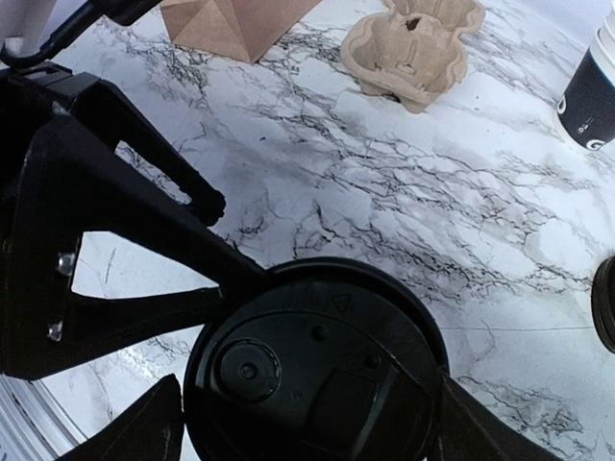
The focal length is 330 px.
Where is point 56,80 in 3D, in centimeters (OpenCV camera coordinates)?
(-7.2, -4.4, 7.3)

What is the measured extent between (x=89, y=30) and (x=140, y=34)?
123 mm

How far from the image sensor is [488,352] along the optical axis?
0.635 feet

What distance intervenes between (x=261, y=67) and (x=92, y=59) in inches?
9.53

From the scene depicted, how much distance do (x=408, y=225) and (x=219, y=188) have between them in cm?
14.4

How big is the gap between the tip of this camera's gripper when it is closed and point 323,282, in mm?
36

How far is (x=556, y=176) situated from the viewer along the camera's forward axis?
240mm

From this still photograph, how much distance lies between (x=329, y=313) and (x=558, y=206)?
26.2 centimetres

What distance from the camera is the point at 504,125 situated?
0.26 metres

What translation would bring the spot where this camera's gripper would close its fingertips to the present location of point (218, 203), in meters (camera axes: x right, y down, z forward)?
(-0.038, -0.063, 0.056)

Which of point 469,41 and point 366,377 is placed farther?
point 469,41

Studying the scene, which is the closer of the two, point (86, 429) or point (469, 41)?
point (86, 429)

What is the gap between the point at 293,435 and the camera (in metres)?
0.08

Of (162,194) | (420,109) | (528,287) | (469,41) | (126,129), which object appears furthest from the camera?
(469,41)

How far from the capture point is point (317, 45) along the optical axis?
305 mm

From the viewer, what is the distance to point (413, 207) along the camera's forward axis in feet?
0.77

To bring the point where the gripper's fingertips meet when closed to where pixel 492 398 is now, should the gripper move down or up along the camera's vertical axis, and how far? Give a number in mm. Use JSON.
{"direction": "down", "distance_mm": 66}

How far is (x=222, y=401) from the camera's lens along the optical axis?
0.08m

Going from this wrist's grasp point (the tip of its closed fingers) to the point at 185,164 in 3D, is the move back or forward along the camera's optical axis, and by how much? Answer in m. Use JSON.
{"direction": "forward", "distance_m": 0.042}

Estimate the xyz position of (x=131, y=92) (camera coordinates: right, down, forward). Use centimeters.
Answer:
(-17.7, -14.2, 29.8)

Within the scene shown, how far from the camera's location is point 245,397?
0.08 meters

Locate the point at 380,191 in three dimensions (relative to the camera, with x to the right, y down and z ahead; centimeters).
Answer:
(6.0, -2.7, 24.1)

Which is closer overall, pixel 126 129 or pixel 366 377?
pixel 366 377

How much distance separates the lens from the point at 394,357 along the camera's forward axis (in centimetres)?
8.4

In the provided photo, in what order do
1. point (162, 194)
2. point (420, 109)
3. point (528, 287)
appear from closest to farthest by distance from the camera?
point (162, 194)
point (528, 287)
point (420, 109)

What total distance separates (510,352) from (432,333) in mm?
155
